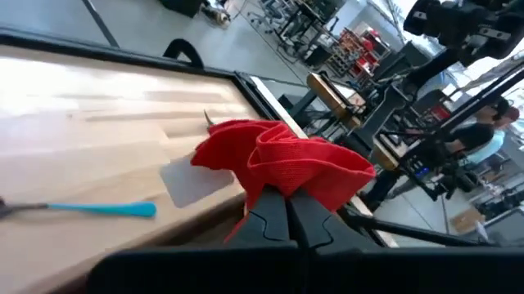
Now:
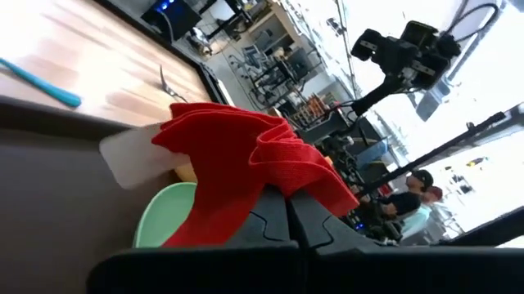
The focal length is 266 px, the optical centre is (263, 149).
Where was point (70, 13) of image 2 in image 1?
[110, 99]
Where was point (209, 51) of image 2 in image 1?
[226, 16]
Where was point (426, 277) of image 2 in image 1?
on the gripper
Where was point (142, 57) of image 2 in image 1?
[183, 103]
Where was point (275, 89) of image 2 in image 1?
[303, 36]
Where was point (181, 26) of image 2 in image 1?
[192, 1]
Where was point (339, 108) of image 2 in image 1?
[393, 82]
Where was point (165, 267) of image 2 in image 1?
on the gripper
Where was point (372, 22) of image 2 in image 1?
out of view
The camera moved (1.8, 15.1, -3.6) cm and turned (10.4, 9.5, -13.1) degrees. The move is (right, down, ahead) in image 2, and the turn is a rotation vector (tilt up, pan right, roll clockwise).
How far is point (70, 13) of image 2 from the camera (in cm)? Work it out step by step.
In image 1: (110, 99)
Lens distortion: small
Corrected for the turn = (110, 99) rotated by (-10.4, -9.5, 13.1) degrees = (63, 103)
Shift in y = 103 - 13 = 90 px
Pixels from centre = 103 - 149 = -46 px
Depth = (focal length · move down - pixels from centre · move ahead) / shift = (266 · 15.1 - (-46) · (-3.6)) / 90 = (4016.6 - 165.6) / 90 = 3851 / 90 = 42.8 cm
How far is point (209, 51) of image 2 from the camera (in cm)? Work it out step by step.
In image 1: (226, 16)
Lens distortion: small
Corrected for the turn = (226, 16) rotated by (-10.4, -9.5, 13.1) degrees = (209, 60)
Shift in y = 60 - 51 = 9 px, too small to triangulate
Estimated depth ≈ 448.9 cm
